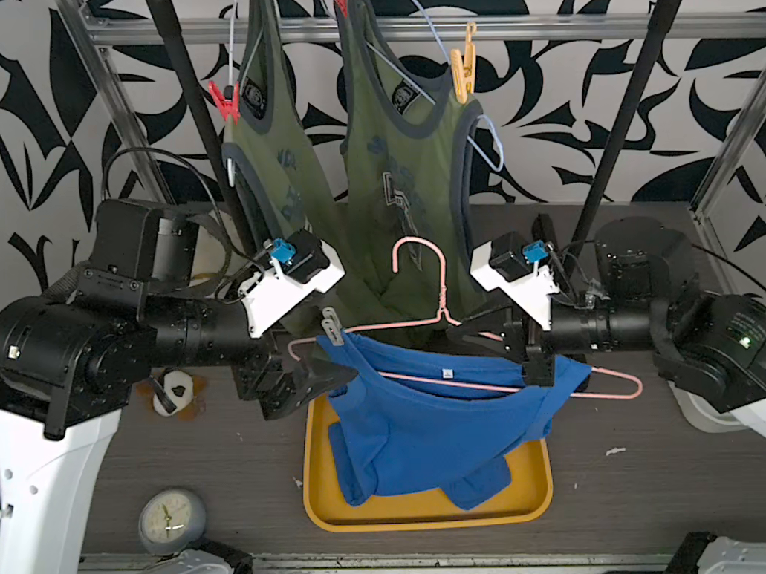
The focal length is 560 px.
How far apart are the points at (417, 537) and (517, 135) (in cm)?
75.8
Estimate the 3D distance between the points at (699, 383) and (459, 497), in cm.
49.5
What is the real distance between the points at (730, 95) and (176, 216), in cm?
104.8
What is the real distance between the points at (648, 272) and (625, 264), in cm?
1.8
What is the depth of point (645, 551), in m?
0.803
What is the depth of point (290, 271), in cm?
43.3
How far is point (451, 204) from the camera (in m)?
0.716
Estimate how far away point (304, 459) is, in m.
0.815
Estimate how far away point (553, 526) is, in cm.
81.4
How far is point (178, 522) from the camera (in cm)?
78.5
